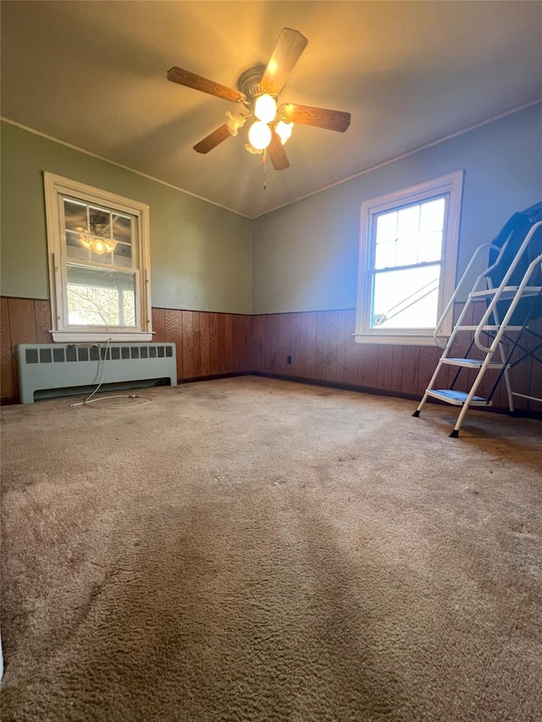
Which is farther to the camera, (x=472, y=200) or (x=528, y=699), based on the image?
(x=472, y=200)

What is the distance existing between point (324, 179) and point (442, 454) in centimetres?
306

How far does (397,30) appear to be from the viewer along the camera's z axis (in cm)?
155

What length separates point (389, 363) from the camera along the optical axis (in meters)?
2.79

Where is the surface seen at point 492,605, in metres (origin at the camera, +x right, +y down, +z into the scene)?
(0.49, 0.54, 0.58)

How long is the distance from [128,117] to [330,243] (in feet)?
7.32

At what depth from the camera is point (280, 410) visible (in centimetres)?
216

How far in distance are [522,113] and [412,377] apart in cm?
219

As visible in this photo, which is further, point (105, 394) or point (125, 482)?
point (105, 394)

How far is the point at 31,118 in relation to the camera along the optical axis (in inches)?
86.9

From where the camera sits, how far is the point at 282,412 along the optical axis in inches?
83.2

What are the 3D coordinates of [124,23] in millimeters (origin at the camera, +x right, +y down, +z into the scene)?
(-860, -1978, 1559)

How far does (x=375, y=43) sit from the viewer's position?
5.31ft

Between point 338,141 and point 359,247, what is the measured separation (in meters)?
0.98

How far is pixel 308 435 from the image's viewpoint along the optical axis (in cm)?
161

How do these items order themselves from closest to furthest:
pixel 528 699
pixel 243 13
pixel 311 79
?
pixel 528 699 < pixel 243 13 < pixel 311 79

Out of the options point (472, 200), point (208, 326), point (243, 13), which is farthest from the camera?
point (208, 326)

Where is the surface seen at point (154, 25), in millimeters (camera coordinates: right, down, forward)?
(-684, -1971, 1564)

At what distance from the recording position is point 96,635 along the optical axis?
20.3 inches

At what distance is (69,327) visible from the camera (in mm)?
2639

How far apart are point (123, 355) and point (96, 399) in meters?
0.54

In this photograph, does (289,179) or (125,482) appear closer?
(125,482)

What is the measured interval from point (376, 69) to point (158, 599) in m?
2.90
